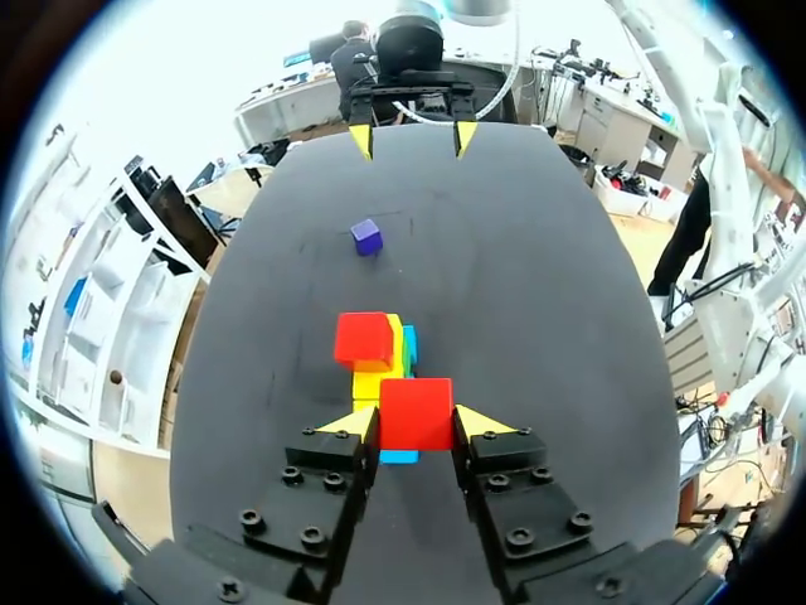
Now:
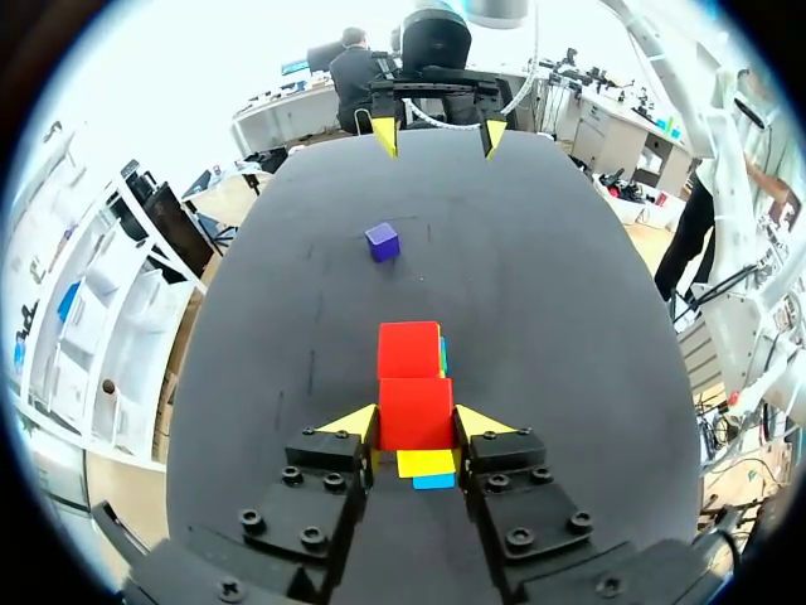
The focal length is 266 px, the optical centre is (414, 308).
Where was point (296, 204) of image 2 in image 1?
[292, 201]
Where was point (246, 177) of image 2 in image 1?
[248, 170]
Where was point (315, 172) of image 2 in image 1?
[310, 168]
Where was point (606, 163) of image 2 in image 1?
[609, 154]
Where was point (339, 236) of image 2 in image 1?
[329, 231]
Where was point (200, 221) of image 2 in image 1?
[204, 213]
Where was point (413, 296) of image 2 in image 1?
[392, 288]
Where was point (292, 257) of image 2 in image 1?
[286, 252]
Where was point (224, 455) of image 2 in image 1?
[222, 431]
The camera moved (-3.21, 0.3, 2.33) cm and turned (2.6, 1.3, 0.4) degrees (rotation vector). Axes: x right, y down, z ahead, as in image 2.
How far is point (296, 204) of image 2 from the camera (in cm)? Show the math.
Match in image 1: (292, 201)
Lens distortion: too large to triangulate
Estimated depth ≈ 41.0 cm
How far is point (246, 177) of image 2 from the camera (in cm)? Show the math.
Match in image 1: (248, 170)
Lens distortion: too large to triangulate
Estimated depth ≈ 82.4 cm
